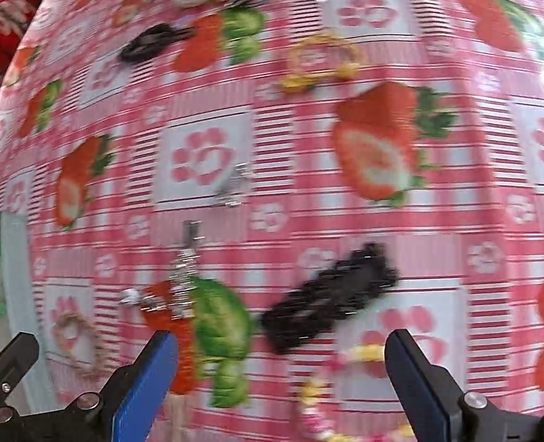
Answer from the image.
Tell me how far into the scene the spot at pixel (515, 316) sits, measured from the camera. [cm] 13.9 cm
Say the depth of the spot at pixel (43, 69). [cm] 34.9 cm
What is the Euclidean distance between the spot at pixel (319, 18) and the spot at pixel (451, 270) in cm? 21.2 cm
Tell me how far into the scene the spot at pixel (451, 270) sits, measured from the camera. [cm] 15.8 cm
